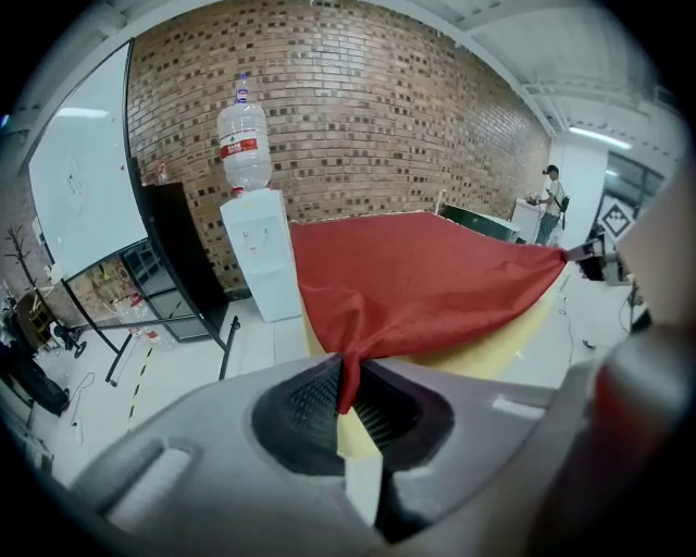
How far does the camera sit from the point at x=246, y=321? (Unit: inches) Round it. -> 45in
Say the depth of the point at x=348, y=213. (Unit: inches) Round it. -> 50in
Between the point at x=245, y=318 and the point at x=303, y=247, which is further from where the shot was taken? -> The point at x=245, y=318
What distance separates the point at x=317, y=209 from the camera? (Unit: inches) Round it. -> 47in
